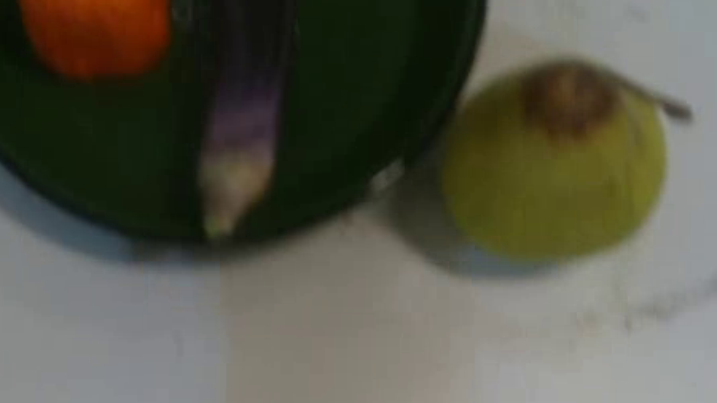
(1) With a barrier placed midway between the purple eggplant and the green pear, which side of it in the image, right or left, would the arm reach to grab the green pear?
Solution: Right
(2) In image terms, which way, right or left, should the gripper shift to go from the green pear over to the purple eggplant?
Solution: Left
